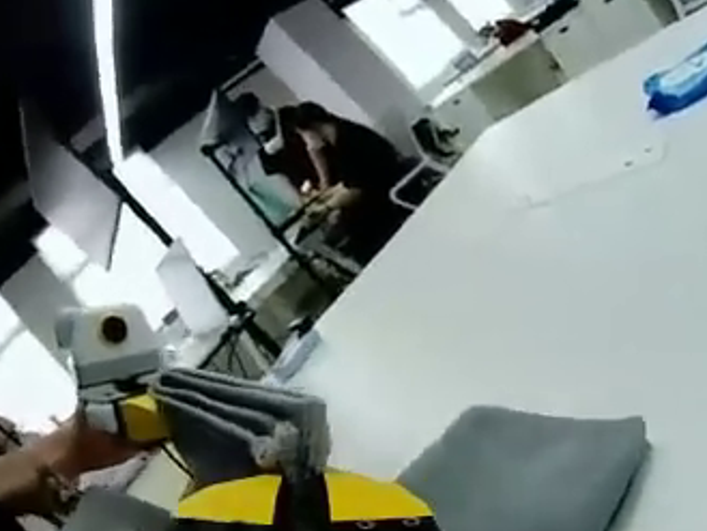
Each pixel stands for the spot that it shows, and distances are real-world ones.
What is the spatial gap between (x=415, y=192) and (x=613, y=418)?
2.205m

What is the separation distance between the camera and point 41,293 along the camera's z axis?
3.929 m

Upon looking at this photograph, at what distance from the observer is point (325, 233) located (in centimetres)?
263.4

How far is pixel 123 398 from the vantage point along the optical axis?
303 mm

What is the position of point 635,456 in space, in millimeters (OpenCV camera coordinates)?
(179, 115, 224)

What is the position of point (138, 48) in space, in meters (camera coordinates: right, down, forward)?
(-1.747, -1.855, 3.196)

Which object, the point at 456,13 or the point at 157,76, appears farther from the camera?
the point at 456,13

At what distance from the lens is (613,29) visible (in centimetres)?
206.6

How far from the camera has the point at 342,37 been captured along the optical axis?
14.659 feet

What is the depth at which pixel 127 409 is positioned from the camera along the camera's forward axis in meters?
0.241

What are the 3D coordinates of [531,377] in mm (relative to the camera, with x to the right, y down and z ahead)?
(157, 95, 366)

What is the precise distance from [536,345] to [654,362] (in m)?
0.138

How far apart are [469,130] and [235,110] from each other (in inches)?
84.90

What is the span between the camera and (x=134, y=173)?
4514 mm

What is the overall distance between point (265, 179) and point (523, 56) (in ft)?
7.103

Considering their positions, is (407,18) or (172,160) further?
(407,18)

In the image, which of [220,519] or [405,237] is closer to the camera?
[220,519]

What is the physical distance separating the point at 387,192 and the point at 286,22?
2.945 meters

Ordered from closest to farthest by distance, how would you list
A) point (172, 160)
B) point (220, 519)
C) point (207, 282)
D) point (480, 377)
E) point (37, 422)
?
point (220, 519) < point (480, 377) < point (207, 282) < point (37, 422) < point (172, 160)

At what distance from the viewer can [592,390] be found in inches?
11.81

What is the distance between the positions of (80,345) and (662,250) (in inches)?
19.86

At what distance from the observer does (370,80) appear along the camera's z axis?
14.750 ft

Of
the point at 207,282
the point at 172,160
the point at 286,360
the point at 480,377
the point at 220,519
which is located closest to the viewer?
the point at 220,519
